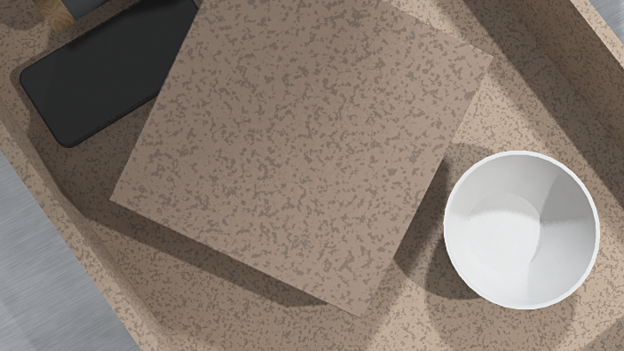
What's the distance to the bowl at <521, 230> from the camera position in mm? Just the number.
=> 573
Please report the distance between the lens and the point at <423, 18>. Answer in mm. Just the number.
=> 595
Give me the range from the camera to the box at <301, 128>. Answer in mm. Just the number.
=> 495
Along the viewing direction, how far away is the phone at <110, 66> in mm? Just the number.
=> 555
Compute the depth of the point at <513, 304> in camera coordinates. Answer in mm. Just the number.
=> 529
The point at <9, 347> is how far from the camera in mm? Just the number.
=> 528
